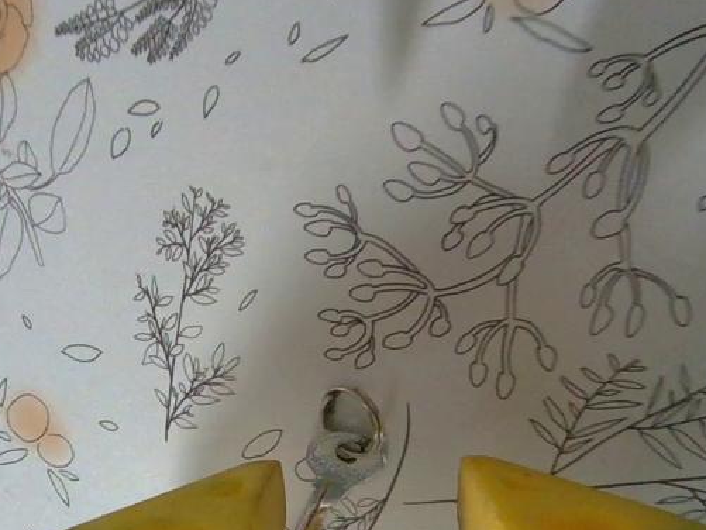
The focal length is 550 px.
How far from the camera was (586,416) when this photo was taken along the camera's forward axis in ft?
0.33

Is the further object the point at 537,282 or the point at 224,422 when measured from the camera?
the point at 224,422

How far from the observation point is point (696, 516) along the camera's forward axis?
0.10 meters

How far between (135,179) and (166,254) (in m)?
0.02

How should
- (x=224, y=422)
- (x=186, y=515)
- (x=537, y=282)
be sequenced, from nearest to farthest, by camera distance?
1. (x=186, y=515)
2. (x=537, y=282)
3. (x=224, y=422)

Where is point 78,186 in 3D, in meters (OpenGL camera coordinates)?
(-0.057, 0.016, -0.115)

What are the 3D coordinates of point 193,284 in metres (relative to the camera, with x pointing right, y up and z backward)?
(-0.032, -0.004, -0.113)

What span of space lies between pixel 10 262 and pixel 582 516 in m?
0.12

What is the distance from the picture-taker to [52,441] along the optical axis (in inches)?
5.09

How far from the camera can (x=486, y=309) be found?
0.328ft

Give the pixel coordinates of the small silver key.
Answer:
(337,457)

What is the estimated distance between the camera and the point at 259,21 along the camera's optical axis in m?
0.10

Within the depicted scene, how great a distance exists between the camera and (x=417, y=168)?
0.322 ft

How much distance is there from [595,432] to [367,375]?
4.4 cm

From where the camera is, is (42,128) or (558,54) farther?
(42,128)

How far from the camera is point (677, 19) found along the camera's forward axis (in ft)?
0.28

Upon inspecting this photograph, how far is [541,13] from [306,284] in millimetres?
62

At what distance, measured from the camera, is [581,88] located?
0.09 meters
